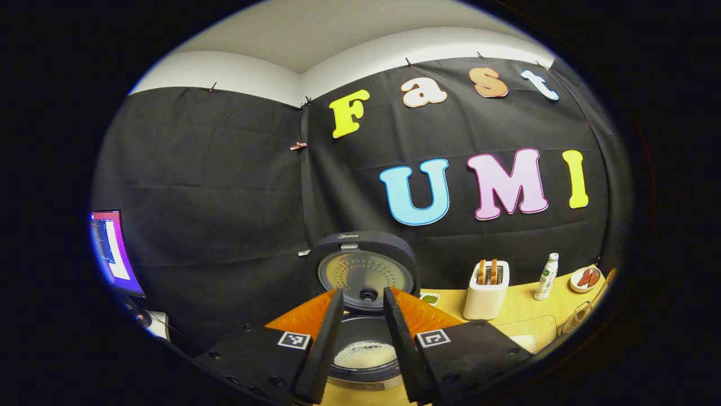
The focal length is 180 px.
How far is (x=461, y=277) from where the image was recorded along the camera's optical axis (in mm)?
668

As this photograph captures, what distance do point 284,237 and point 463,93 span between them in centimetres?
129.7

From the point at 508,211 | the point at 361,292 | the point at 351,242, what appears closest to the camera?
the point at 351,242

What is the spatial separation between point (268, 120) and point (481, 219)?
1334 mm

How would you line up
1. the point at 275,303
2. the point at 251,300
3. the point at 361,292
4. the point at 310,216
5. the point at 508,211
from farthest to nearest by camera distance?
1. the point at 310,216
2. the point at 275,303
3. the point at 251,300
4. the point at 508,211
5. the point at 361,292

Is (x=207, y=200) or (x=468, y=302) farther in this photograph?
(x=207, y=200)

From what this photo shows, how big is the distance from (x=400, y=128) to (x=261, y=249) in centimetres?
98.9

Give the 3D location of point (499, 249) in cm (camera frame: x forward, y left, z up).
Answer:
(58.4, -60.5, -21.8)

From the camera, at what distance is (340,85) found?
40.06 inches

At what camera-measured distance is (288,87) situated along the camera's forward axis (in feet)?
3.834

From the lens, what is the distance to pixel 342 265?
367 mm

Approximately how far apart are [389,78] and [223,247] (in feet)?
4.485

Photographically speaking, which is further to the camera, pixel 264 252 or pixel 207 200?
pixel 264 252

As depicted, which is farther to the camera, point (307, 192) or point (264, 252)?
point (307, 192)

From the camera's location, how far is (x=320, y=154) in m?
1.070

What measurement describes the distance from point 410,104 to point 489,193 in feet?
2.054

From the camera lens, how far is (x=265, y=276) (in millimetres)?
772

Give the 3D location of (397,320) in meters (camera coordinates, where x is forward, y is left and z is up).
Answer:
(0.083, -0.022, -0.076)

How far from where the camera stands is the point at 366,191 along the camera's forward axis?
36.06 inches

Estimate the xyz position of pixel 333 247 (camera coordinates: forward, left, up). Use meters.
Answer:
(0.324, 0.049, -0.090)

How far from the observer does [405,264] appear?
0.297m

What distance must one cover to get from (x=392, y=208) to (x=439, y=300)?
52.2cm

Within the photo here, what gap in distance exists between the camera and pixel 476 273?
18.38 inches
